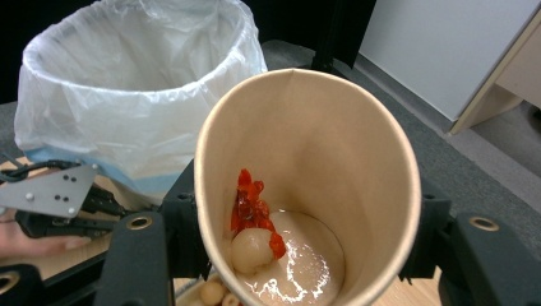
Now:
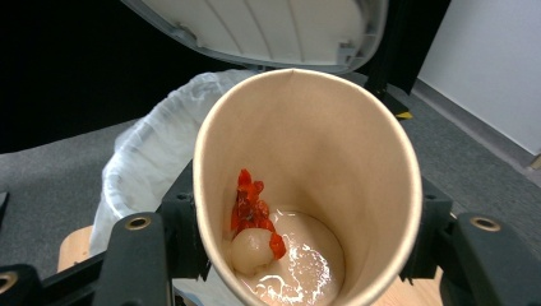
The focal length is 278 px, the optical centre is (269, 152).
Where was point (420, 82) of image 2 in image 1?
[361, 56]
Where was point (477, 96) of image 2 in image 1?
[410, 70]
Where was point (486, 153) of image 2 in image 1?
[416, 121]
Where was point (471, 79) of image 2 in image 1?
[404, 55]
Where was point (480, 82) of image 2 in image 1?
[411, 57]
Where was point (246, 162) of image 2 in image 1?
moved
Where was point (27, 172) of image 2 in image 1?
out of view
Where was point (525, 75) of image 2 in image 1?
[444, 51]
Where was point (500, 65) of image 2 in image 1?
[426, 42]
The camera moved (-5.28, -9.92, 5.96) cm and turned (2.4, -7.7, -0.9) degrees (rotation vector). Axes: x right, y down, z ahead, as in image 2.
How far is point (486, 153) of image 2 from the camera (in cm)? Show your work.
Match in image 1: (416, 121)
Lens distortion: small
Corrected for the turn = (416, 121) rotated by (-2.4, 7.7, 0.9) degrees = (468, 133)
Parallax in y = 133 - 153 = -20 px
Pixels from centre = 133 - 152 = -19 px
Depth = (focal length * move down - pixels from centre * move ahead) / parallax = (278 * (-9.92) - (-19) * 5.96) / (-20) = (-2757.76 - (-113.24)) / (-20) = -2644.52 / (-20) = 132.2 cm
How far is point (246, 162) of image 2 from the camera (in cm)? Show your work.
Match in image 1: it moved, so can't triangulate
Depth by eye ≈ 12.1 cm
